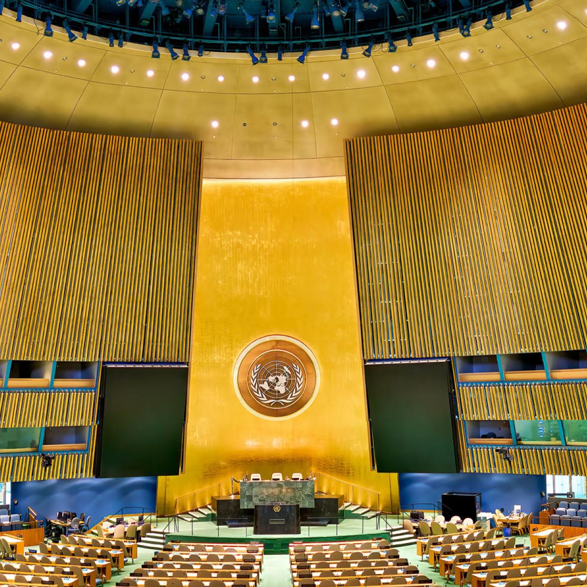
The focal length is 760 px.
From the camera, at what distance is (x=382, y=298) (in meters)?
19.9

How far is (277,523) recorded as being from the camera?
2036 cm

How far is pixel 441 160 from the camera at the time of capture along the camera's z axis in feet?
64.2

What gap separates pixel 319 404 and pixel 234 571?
10.2m

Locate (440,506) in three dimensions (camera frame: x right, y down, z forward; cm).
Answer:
(444, 644, 2332)

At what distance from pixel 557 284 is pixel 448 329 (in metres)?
2.84

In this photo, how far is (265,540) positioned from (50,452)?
5851 mm

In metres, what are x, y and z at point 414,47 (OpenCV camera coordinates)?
(2.93, -5.96, 18.50)

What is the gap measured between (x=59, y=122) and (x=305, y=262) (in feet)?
27.9

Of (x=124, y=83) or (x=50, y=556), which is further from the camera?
(x=124, y=83)

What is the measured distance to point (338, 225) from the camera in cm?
2408

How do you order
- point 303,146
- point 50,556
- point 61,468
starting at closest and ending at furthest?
point 50,556 < point 61,468 < point 303,146

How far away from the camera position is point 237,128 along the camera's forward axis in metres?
21.6

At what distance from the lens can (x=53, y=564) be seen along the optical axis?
15.0m

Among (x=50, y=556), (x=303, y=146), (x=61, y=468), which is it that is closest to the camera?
(x=50, y=556)

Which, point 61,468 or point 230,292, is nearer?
point 61,468

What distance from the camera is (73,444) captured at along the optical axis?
63.6ft

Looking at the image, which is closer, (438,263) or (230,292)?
(438,263)

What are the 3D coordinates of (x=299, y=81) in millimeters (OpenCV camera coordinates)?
(163, -5601, 20138)

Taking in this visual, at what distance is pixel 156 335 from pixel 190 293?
56.5 inches

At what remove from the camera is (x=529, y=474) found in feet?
62.4

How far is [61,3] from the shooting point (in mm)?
17575

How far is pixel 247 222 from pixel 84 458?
8.97m
